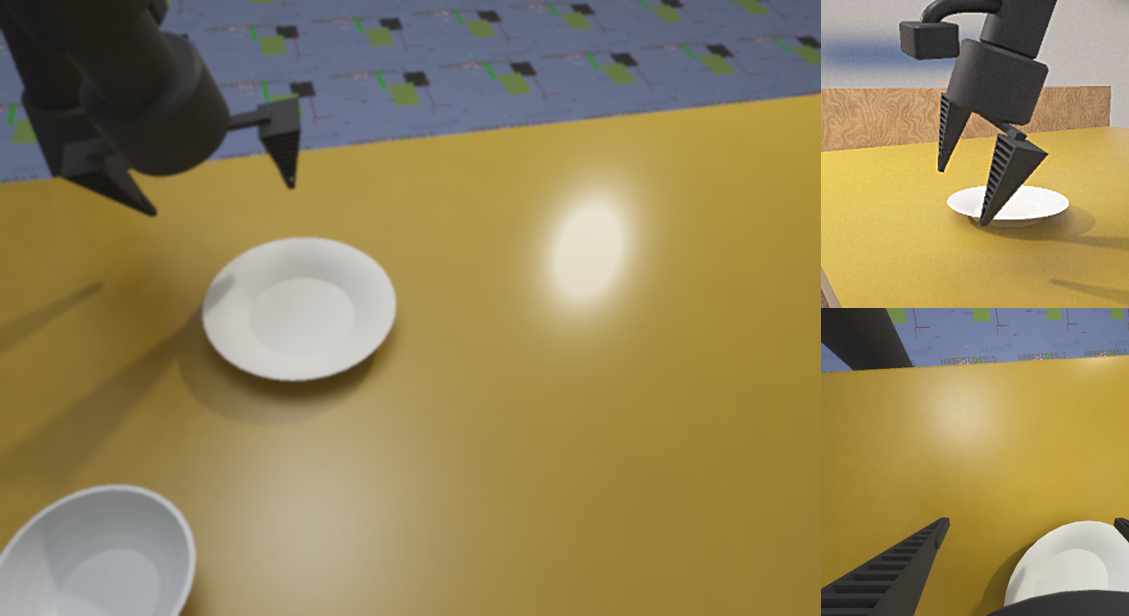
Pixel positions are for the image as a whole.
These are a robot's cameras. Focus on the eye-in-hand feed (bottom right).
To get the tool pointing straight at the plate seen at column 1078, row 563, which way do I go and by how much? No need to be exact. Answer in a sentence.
The alignment correction needed for the plate seen at column 1078, row 563 in the gripper frame is 0.05 m right and 0.07 m down.
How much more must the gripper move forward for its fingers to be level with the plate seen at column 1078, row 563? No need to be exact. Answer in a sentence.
The forward distance from the fingertips along the tool axis to the plate seen at column 1078, row 563 is 0.04 m.
